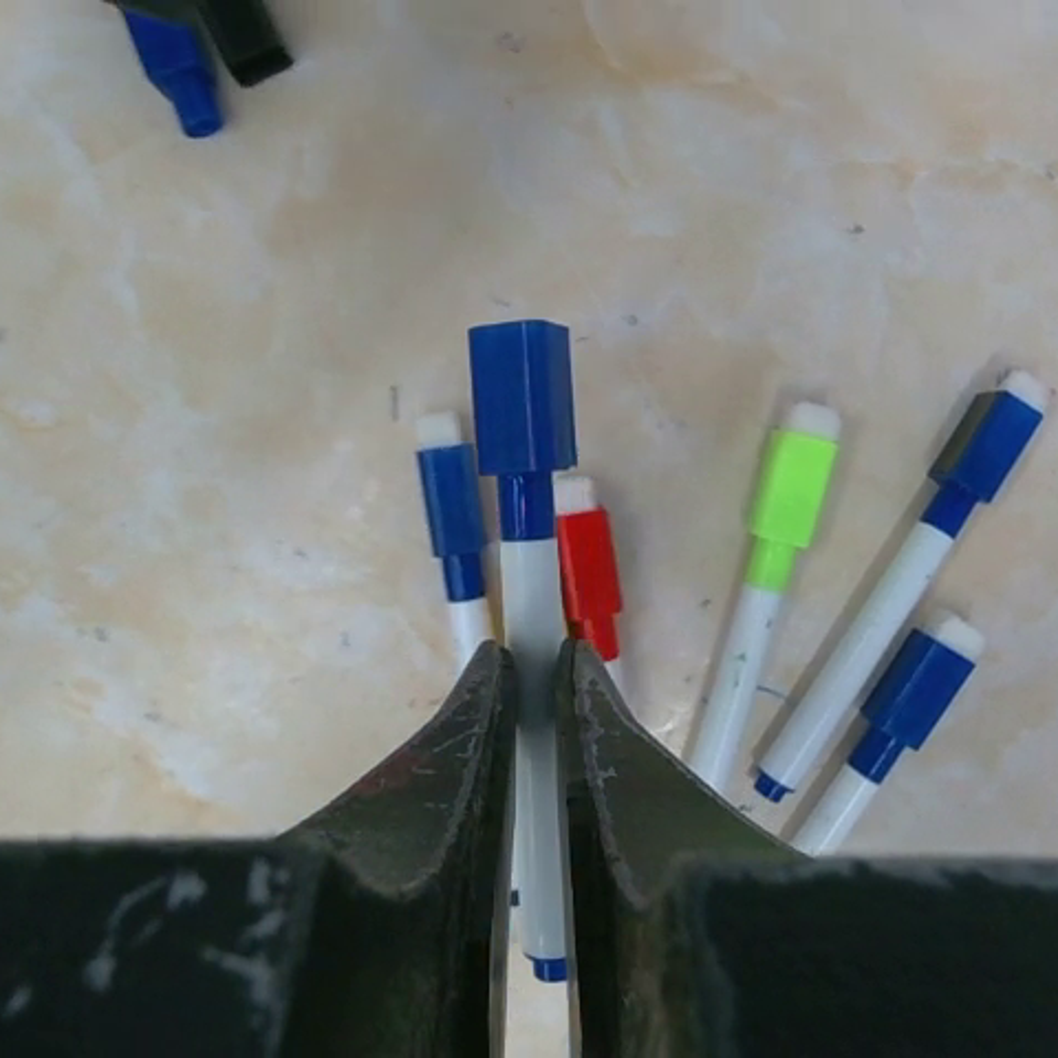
Q: How long would the blue cap at (523, 441) be if I held it up to a ruler?
A: 3cm
Q: Give me the depth of the blue cap at (523, 441).
A: 14cm
